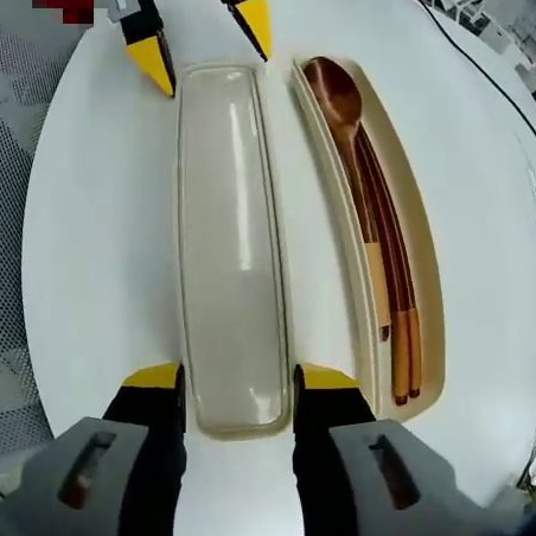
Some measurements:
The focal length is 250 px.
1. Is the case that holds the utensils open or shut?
Open
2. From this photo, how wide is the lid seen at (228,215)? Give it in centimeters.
5.2 centimetres.
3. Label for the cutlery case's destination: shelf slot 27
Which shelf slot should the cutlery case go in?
Slot 27
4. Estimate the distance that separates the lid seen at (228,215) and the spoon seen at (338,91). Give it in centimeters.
11.0 centimetres.
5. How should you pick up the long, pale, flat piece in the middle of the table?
Grip it gently by its long edges
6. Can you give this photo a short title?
Wooden Utensils on a White Table
